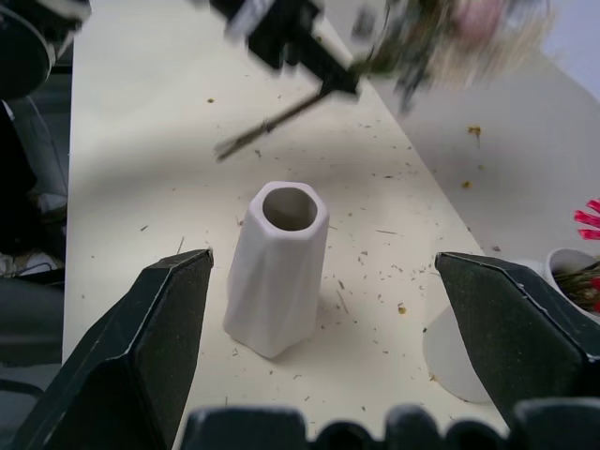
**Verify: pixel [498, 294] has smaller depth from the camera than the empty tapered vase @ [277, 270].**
yep

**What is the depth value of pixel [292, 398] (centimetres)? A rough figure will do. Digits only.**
28

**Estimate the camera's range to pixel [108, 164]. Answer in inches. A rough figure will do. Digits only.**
15

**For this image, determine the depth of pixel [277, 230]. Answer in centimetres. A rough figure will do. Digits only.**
19

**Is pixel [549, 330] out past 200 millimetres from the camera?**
nope

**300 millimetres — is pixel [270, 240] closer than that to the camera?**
yep

